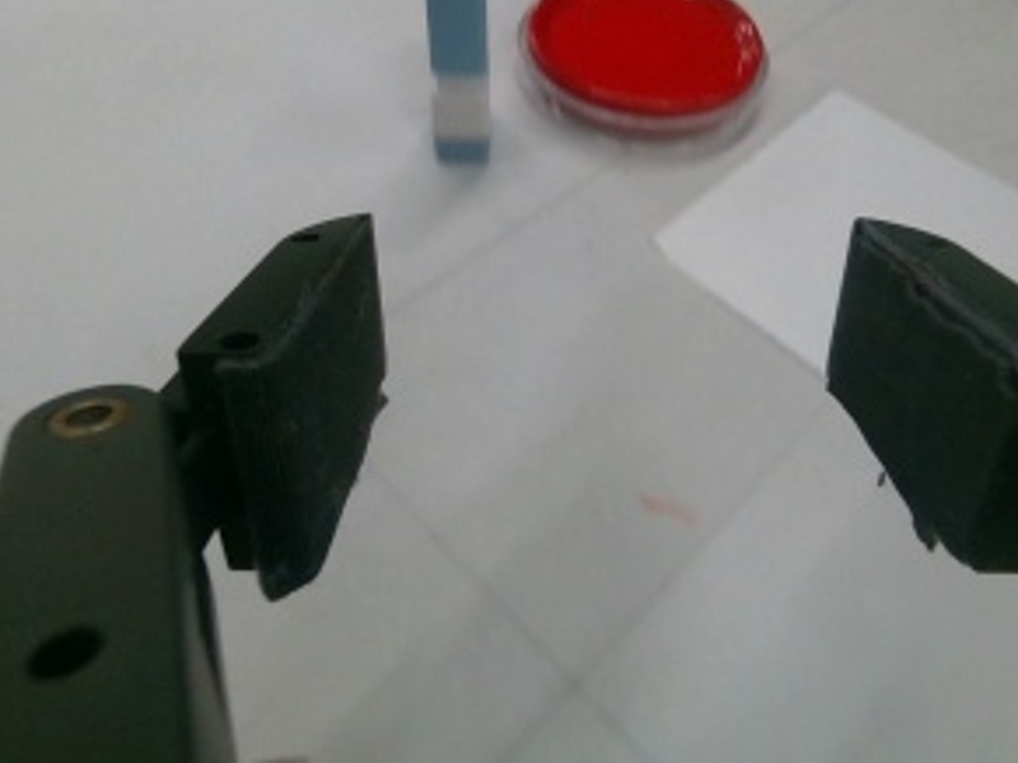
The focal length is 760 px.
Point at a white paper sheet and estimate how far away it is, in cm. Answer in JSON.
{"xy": [757, 239], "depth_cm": 21.4}
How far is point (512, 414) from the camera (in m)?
0.177
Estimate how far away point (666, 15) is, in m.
0.251
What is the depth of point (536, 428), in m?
0.176
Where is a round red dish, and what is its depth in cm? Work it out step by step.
Pixel: (645, 43)
Endpoints: (526, 43), (760, 43)
Apparent span = 760 - 526 = 234 px
Actual span ~ 7.5 cm
Depth = focal length * actual span / apparent span = 760 * 7.5 / 234 = 24.4 cm
